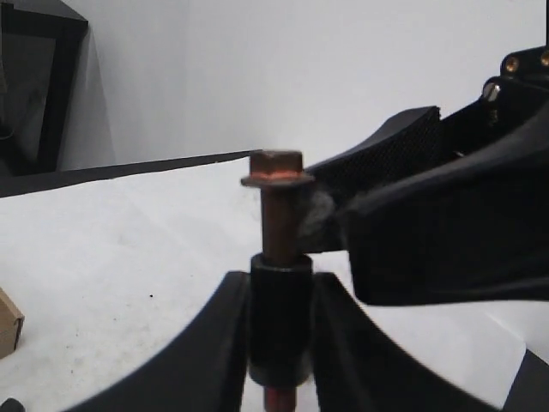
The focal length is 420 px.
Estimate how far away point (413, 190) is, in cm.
9.0
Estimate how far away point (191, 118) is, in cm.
108.0
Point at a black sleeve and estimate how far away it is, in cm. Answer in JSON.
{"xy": [280, 318], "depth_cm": 10.5}
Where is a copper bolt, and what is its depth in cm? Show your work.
Location: (276, 202)
Opposite edges: (263, 256), (283, 150)
Size in the image = sqrt((283 - 263)**2 + (256 - 150)**2) = 108 px
Actual size ~ 2.8 cm
Depth = focal length * actual size / size in the image = 420 * 2.8 / 108 = 10.9 cm
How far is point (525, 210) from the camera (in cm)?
9.8
